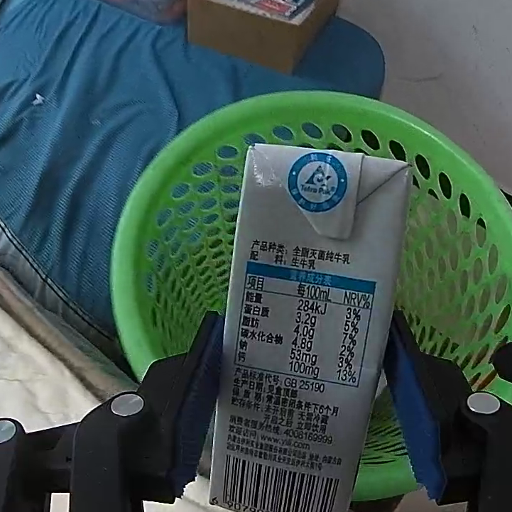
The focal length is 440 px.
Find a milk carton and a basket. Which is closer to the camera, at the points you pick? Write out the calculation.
Milk carton: pixel (309, 333), depth: about 10.1 cm
Basket: pixel (152, 197), depth: about 25.5 cm
Compare the depths: 10.1 < 25.5
Closer to the camera: milk carton
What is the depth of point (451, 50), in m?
0.782
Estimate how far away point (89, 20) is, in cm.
74.8
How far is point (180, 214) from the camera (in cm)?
29.7
